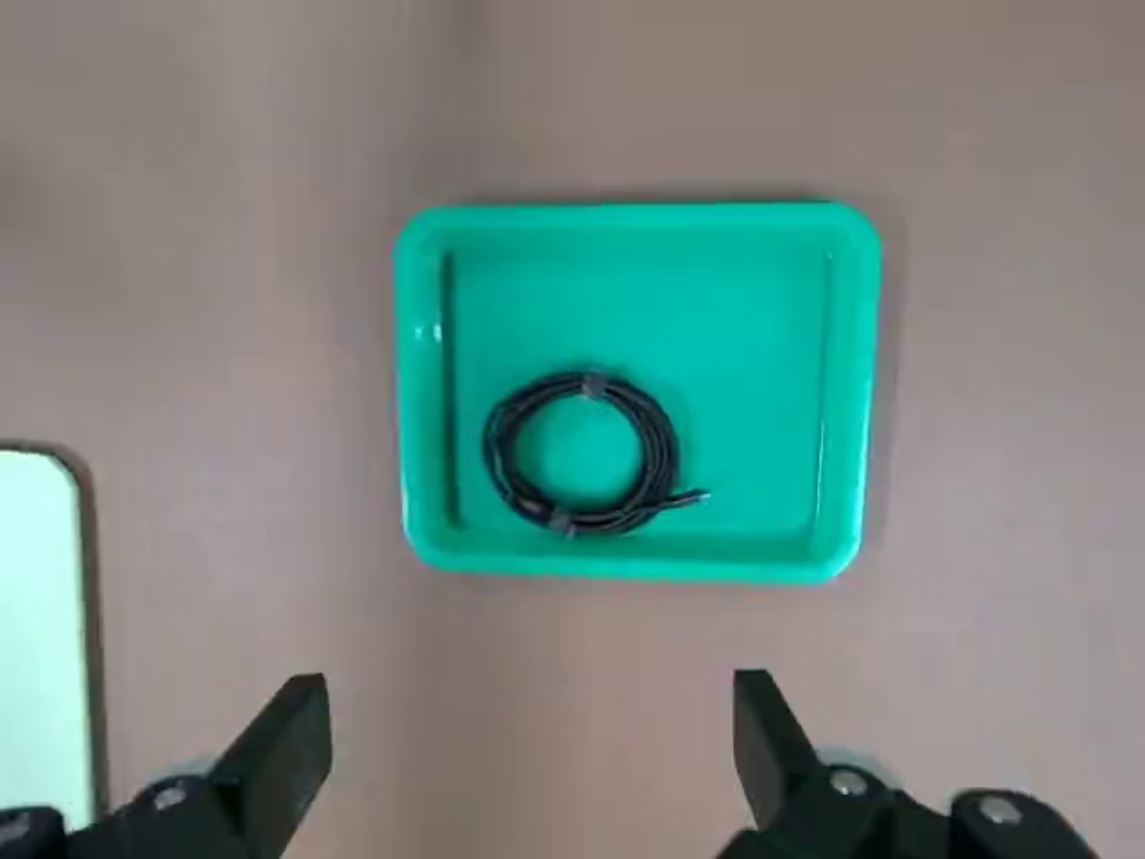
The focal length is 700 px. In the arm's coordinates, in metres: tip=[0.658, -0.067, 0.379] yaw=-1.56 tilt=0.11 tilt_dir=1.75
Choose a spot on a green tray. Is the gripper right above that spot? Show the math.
Green tray: at (734, 308)
Where the gripper would land: (617, 439)
Offset right in the image ≈ 0.083 m
Offset up in the image ≈ 0.096 m
Image right, in the arm's axes = (cos(yaw), sin(yaw)) = (cos(-1.56), sin(-1.56)) = (0.011, -1.000)
Image up, in the arm's axes = (-sin(yaw), cos(yaw)) = (1.000, 0.011)
Move = offset right * image right + offset up * image up = 0.083 * (0.011, -1.000) + 0.096 * (1.000, 0.011) = (0.097, -0.082) m
Goal = tip + move = (0.658, -0.067) + (0.097, -0.082) = (0.755, -0.149) m
Distance to move = sqrt(0.097^2 + (-0.082)^2) = 0.127 m
Lined up (within 0.02 m)? 0.127 >= 0.02, so no
